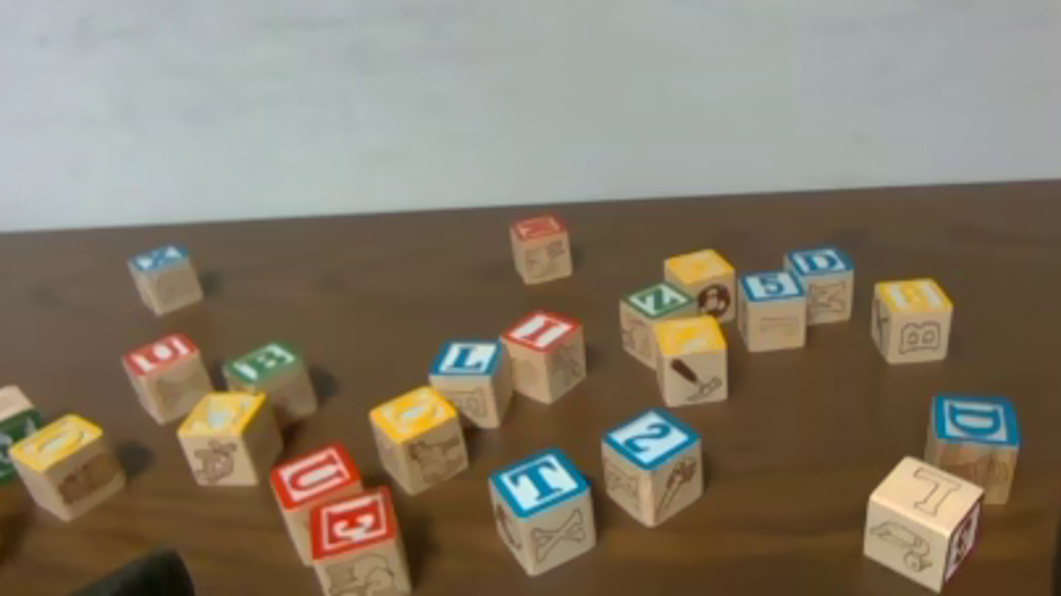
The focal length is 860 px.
Plotting raw top-origin pixel (x, y) centers on a standard y-up chart, which point sits nearer the chart's top, the blue-numbered wooden cube at (975, 418) or the green-faced cube at (660, 305)?
=> The blue-numbered wooden cube
Numbering them 1 and 2 from the right in this photo, which gets number 1, the green-faced cube at (660, 305) or the blue-numbered wooden cube at (975, 418)?
=> The blue-numbered wooden cube
To pan the camera from the block at (923, 505) toward the green-faced cube at (660, 305), which way should it turn, left or right?
=> Left
To get the block at (923, 505) out of the picture by the shortest sideways route, do I slide it left or right?
=> Right
Were the blue-numbered wooden cube at (975, 418) exchanged with an item placed at the very middle of the picture, in which direction, left or right, would the item be carried?
=> Right
